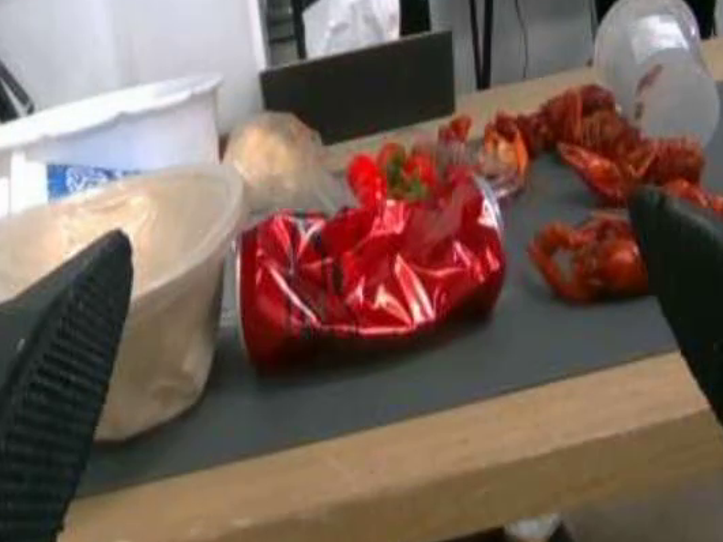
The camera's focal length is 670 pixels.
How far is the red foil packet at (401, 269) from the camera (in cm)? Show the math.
Physical span ≈ 12.5 cm
Edge pixels: (240, 298), (502, 251)
Apparent span = √((502 − 240)² + (298 − 251)²) = 266 px
Depth = focal length × physical span ÷ apparent span = 670 × 12.5 ÷ 266 = 31.5 cm
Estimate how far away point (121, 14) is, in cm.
82.6
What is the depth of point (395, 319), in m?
0.304
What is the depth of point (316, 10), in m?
0.824
